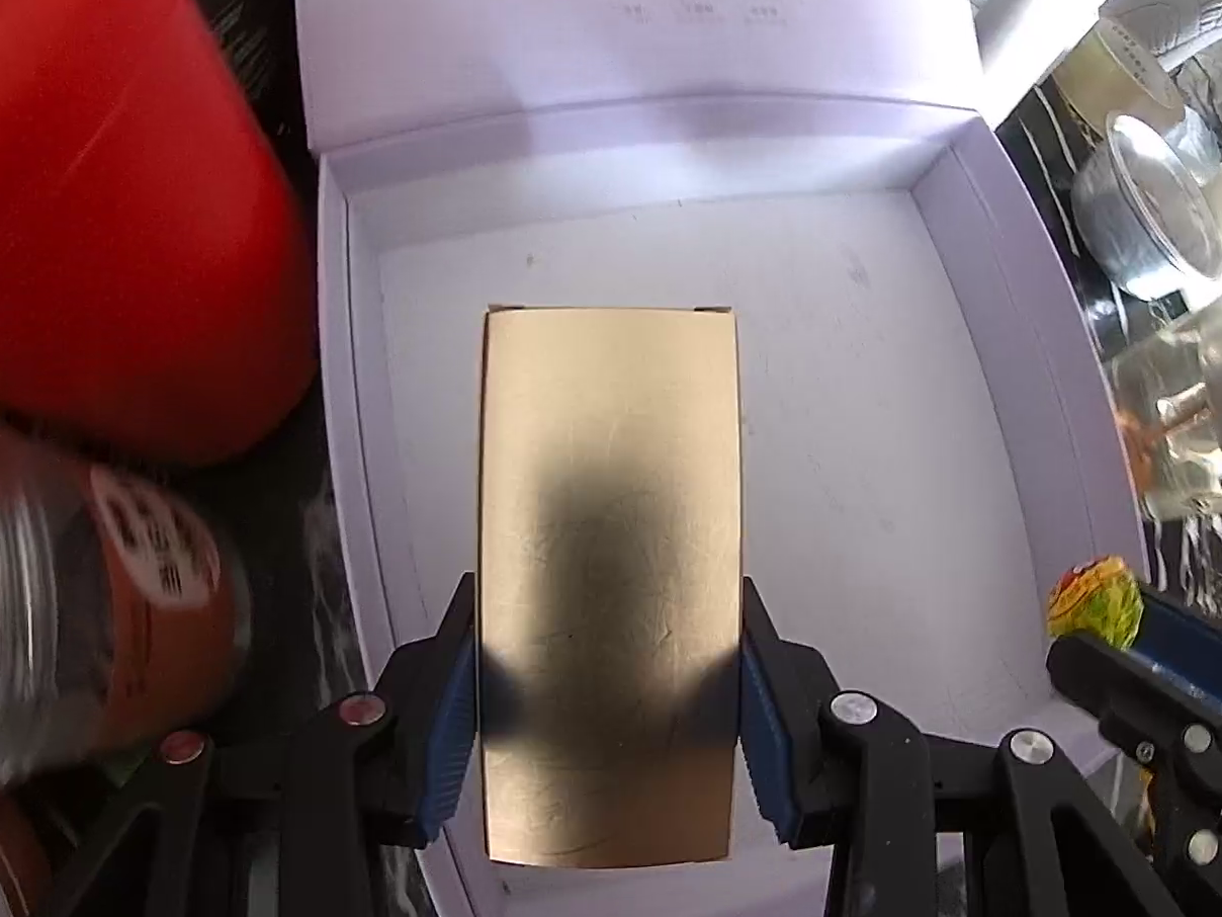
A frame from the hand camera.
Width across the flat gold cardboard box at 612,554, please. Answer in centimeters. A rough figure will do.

about 4 cm

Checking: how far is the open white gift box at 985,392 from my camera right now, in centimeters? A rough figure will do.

about 20 cm

